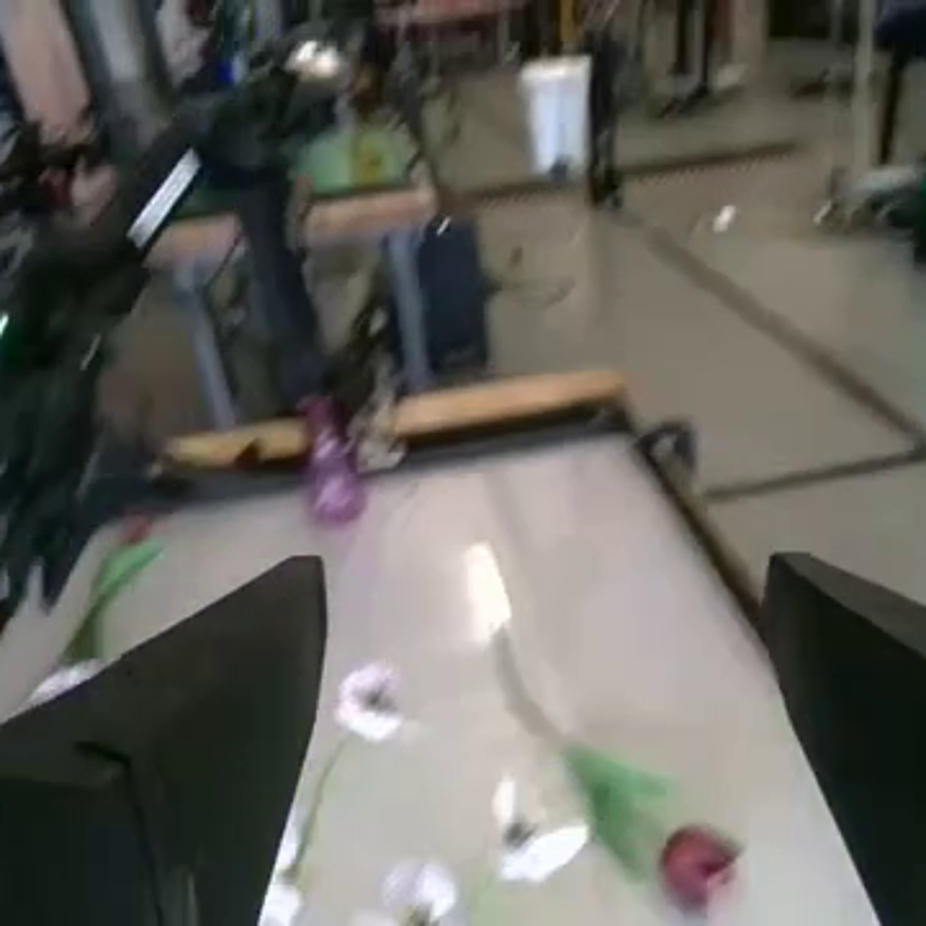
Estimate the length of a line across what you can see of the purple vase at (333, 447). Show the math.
Physical size: about 14.2 cm
Endpoints: (330, 400), (340, 523)
Size in the image = sqrt((340 - 330)^2 + (523 - 400)^2) = 123 px
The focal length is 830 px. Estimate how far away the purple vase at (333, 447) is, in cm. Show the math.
Distance from the camera = focal length * physical size / size in the image = 830 * 14.2 / 123 = 95.8 cm
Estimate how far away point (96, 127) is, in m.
2.35
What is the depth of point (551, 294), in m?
3.75
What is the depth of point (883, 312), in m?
3.19
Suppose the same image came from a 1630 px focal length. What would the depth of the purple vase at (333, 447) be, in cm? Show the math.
Distance from the camera = focal length * physical size / size in the image = 1630 * 14.2 / 123 = 188.2 cm
